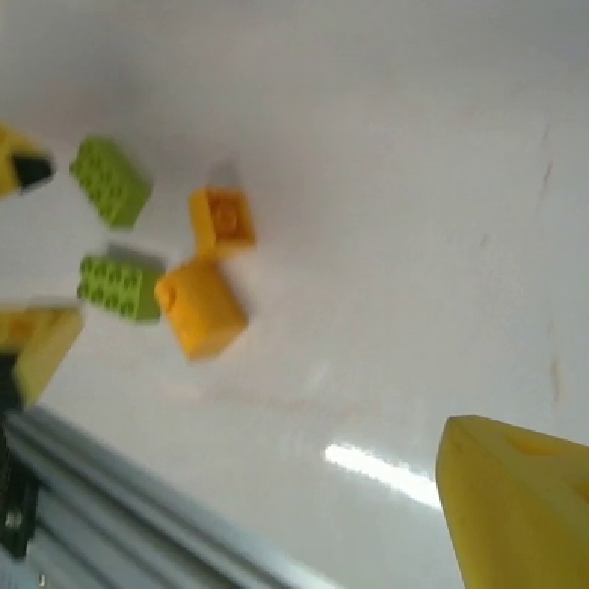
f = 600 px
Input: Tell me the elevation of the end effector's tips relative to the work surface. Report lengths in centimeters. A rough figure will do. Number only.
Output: 17
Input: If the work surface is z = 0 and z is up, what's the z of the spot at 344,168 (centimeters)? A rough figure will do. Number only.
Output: 0
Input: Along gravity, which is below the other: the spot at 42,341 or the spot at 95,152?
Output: spot at 95,152
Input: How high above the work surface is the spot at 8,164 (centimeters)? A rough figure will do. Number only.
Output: 11
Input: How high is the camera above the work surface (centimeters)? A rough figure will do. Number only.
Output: 24
